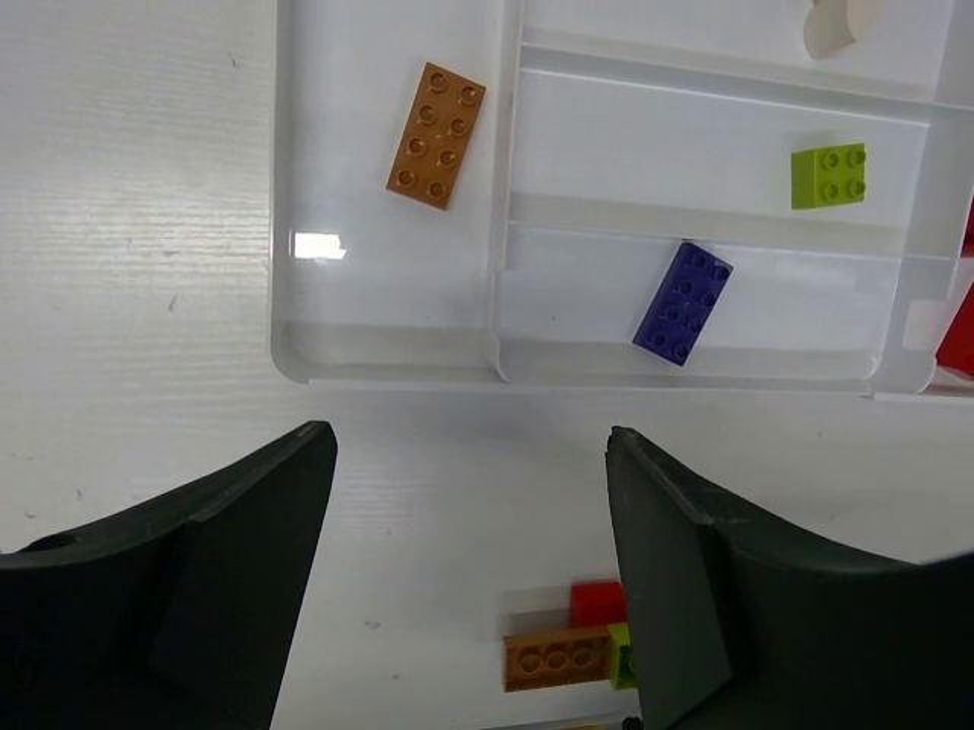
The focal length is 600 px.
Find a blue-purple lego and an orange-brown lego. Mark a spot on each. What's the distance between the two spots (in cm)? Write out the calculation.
Blue-purple lego: pixel (674, 320), depth ≈ 33.2 cm
Orange-brown lego: pixel (445, 110), depth ≈ 29.2 cm
Gap in the image plane ≈ 16.0 cm
Depth gap = 33.2 - 29.2 = 4.0 cm
Distance = √(gap in the image plane² + depth gap²) = √(16.0² + 4.0²) = 16.5 cm
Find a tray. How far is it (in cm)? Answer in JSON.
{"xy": [641, 125], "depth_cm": 31.9}
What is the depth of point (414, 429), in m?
0.333
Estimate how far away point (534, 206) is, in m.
0.317
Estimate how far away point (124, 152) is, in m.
0.277
